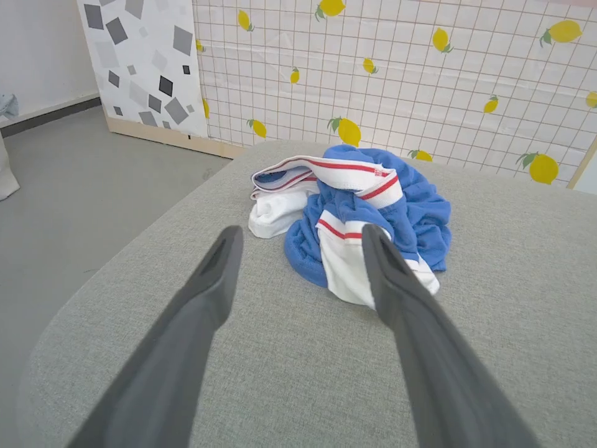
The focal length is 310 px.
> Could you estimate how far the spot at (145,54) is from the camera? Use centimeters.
107 cm
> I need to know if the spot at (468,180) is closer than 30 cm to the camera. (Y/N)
N
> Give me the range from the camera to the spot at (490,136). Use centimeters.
87 cm
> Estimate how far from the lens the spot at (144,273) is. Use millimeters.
291 mm
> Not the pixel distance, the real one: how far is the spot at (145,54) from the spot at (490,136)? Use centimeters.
120 cm
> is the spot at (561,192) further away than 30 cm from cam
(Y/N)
Y
